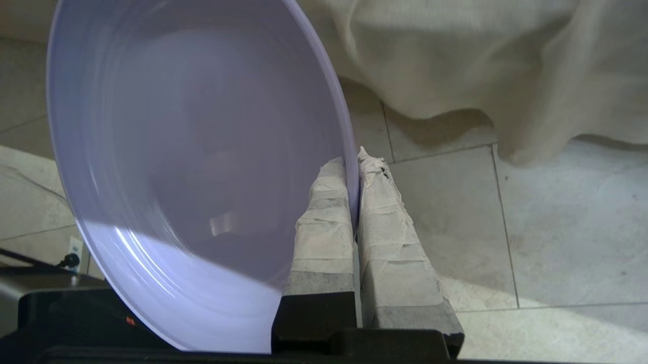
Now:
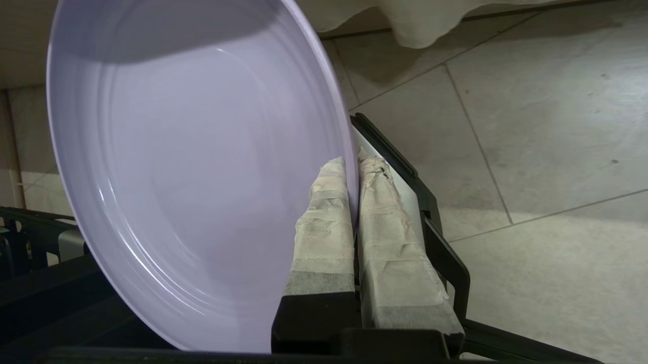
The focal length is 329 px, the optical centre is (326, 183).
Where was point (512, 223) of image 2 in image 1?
[519, 307]
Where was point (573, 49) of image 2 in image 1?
[613, 165]
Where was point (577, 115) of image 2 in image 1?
[601, 225]
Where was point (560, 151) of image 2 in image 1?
[578, 254]
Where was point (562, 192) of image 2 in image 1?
[571, 290]
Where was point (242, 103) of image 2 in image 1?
out of view
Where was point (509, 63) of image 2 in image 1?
[552, 162]
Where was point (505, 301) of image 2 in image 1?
out of view
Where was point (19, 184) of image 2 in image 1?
out of view
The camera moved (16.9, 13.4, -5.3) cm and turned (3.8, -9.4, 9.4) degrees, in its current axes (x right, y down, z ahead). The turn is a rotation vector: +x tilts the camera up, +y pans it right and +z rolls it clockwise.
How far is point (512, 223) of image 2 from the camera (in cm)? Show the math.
Match in image 1: (519, 307)
Lens distortion: small
Corrected for the turn = (519, 307) rotated by (-3.8, 9.4, -9.4) degrees = (630, 307)
Disparity in x = 630 − 512 = 118 px
Pixels from centre = 630 − 326 = 304 px
Depth = (focal length × move right − pixels from centre × move ahead) ÷ disparity = (329 × 16.9 − 304 × (-5.3)) ÷ 118 = (5560.1 − (-1611.2)) ÷ 118 = 7171.3 ÷ 118 = 60.8 cm
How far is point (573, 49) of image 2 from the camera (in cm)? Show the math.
Match in image 1: (613, 165)
Lens distortion: small
Corrected for the turn = (613, 165) rotated by (-3.8, 9.4, -9.4) degrees = (715, 126)
Disparity in x = 715 − 573 = 142 px
Pixels from centre = 715 − 326 = 389 px
Depth = (focal length × move right − pixels from centre × move ahead) ÷ disparity = (329 × 16.9 − 389 × (-5.3)) ÷ 142 = (5560.1 − (-2061.7)) ÷ 142 = 7621.8 ÷ 142 = 53.7 cm
